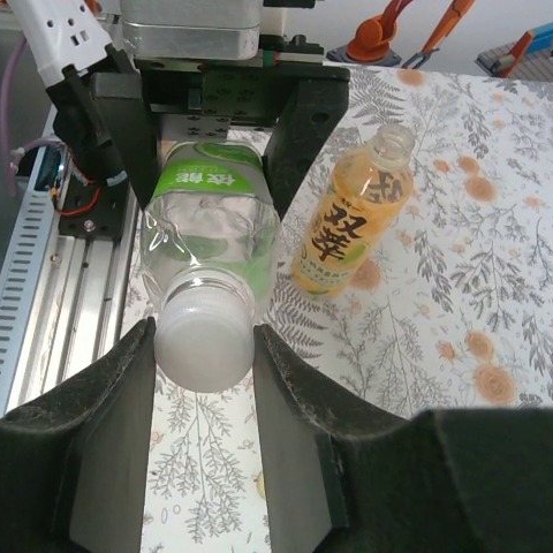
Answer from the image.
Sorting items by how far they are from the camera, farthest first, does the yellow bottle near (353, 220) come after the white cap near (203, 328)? no
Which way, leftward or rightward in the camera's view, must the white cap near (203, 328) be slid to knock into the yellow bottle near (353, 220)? rightward
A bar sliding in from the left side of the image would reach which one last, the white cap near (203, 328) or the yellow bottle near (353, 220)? the yellow bottle
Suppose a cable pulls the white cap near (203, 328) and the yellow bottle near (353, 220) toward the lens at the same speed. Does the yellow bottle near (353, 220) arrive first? no
